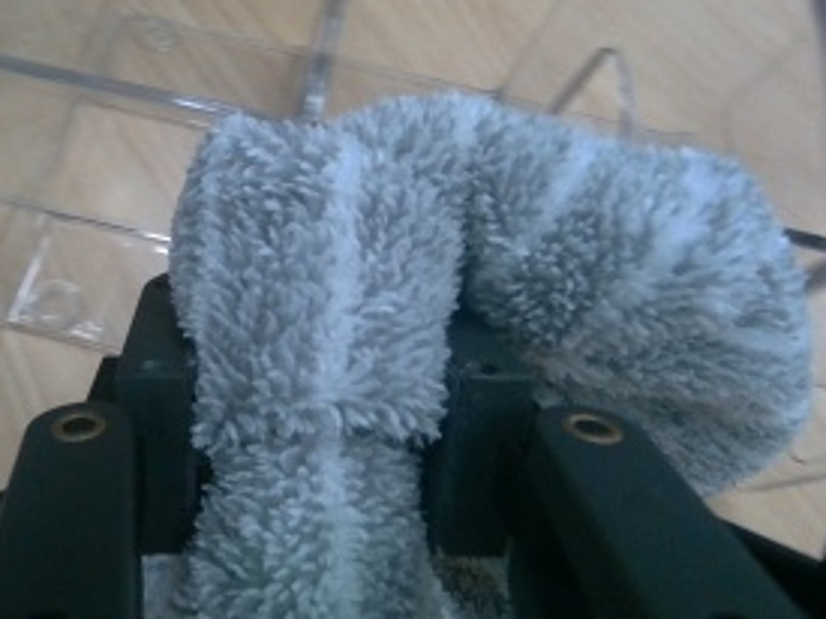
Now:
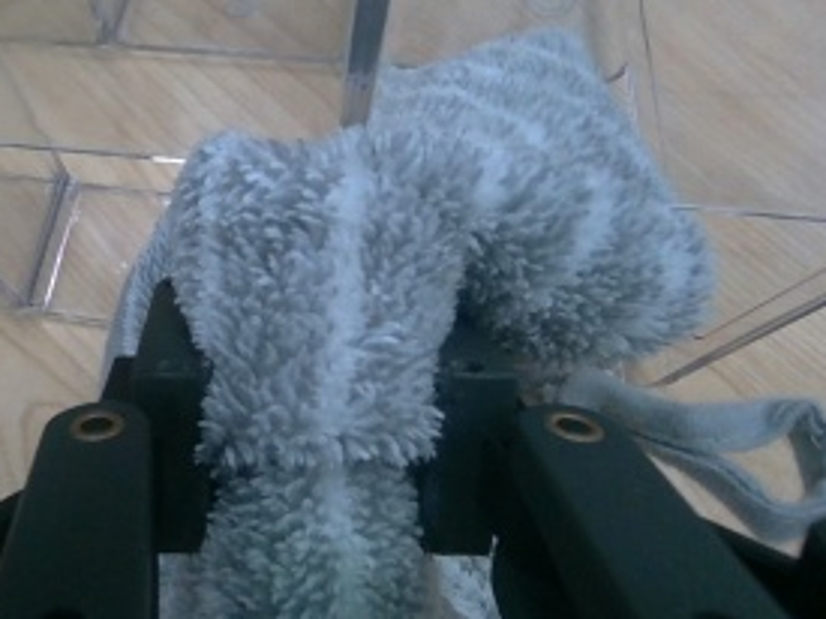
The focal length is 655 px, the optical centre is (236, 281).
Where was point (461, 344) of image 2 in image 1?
on the gripper
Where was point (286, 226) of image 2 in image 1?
moved
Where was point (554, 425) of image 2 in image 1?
on the gripper
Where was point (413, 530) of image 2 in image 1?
on the gripper
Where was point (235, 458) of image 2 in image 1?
moved
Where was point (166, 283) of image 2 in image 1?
on the gripper
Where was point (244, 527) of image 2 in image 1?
moved
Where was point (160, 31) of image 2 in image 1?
hidden
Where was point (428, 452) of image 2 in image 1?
moved
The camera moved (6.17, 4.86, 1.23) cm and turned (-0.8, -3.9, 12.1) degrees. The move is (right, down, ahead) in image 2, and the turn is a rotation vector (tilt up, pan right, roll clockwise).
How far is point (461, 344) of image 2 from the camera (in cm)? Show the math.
In image 1: it moves with the camera, so can't triangulate
Depth by eye ≈ 8.0 cm
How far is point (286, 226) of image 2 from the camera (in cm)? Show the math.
In image 1: it moved, so can't triangulate
Depth by eye ≈ 7.9 cm
